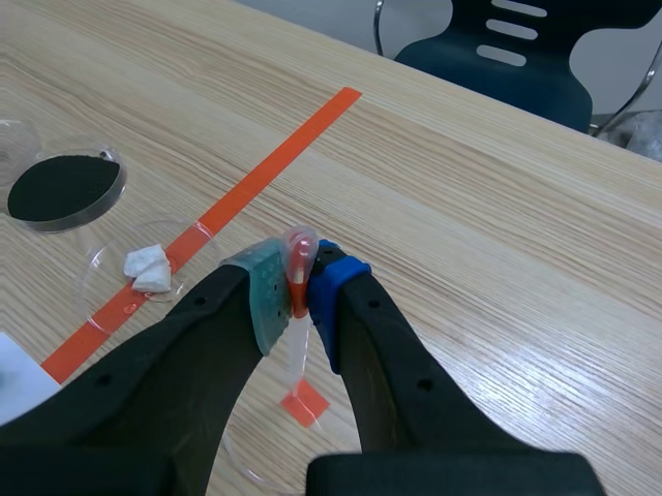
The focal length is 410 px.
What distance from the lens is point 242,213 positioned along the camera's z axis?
299 mm

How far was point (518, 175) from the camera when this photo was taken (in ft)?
1.05

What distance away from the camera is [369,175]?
321 mm

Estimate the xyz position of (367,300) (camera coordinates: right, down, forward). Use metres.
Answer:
(0.007, 0.012, 0.092)

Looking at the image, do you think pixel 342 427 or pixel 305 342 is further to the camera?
pixel 305 342

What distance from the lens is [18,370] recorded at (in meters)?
0.23

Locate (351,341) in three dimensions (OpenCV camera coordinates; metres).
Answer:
(0.003, 0.022, 0.093)

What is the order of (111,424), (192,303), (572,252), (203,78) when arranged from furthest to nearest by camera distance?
1. (203,78)
2. (572,252)
3. (192,303)
4. (111,424)

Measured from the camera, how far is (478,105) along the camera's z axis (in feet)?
1.20

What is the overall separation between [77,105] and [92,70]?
0.175 ft

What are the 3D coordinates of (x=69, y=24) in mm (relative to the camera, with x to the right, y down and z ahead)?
(-294, -245, 439)

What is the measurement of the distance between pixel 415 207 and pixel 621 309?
0.15 meters

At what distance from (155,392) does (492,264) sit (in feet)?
0.82

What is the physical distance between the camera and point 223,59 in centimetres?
40.5

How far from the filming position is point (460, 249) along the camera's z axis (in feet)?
0.93

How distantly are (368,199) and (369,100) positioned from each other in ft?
0.38

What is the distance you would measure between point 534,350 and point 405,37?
89.2cm

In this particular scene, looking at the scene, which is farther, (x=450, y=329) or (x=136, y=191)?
(x=136, y=191)

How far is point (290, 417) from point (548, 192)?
250mm

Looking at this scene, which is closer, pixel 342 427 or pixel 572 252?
pixel 342 427

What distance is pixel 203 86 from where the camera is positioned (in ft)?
1.25

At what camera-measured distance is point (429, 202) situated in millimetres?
306

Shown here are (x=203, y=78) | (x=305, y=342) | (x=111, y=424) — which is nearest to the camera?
(x=111, y=424)
